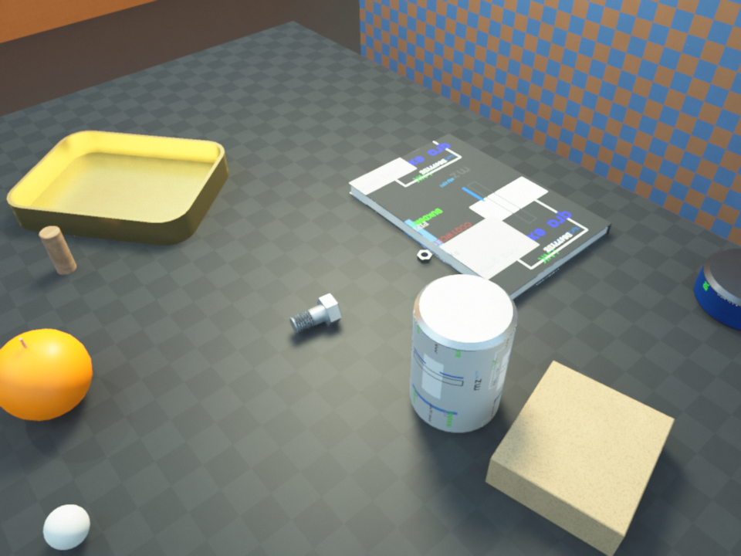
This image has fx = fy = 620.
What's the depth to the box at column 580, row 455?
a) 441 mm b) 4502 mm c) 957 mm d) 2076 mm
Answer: a
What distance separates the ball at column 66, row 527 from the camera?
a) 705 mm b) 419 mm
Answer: b
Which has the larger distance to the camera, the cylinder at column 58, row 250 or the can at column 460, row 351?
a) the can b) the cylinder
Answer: b
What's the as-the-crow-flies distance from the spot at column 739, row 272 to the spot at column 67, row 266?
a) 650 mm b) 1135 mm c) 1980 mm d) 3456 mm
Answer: a
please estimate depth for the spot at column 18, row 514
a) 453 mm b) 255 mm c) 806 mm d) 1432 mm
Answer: a
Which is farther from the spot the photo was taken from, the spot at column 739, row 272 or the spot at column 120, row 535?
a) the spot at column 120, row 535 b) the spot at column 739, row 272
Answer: b
